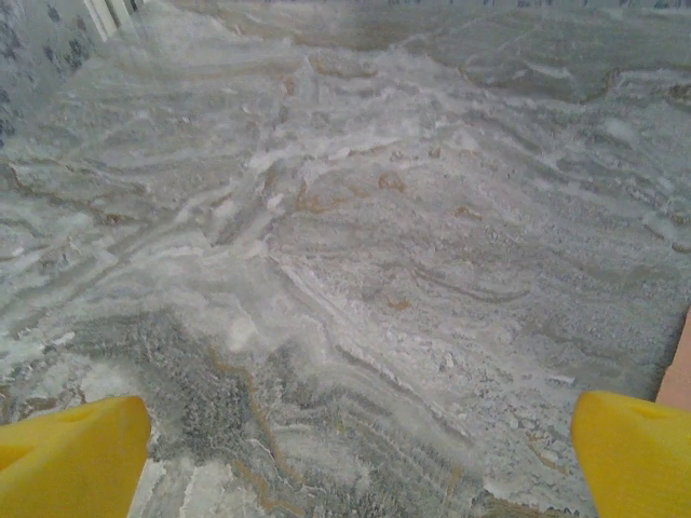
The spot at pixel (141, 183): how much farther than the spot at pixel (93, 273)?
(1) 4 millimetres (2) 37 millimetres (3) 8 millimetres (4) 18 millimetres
(2) 37 millimetres
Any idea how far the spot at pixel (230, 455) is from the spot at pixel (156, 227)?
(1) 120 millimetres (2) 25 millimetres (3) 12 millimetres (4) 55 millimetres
(1) 120 millimetres
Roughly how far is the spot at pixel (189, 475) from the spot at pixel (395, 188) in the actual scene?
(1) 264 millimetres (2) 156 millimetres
(2) 156 millimetres
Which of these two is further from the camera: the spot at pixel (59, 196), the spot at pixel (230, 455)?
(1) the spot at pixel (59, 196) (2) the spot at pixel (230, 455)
(1) the spot at pixel (59, 196)
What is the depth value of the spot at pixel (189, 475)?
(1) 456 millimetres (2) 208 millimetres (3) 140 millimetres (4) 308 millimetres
(3) 140 millimetres
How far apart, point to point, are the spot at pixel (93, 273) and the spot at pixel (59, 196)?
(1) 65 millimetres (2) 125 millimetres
(1) 65 millimetres
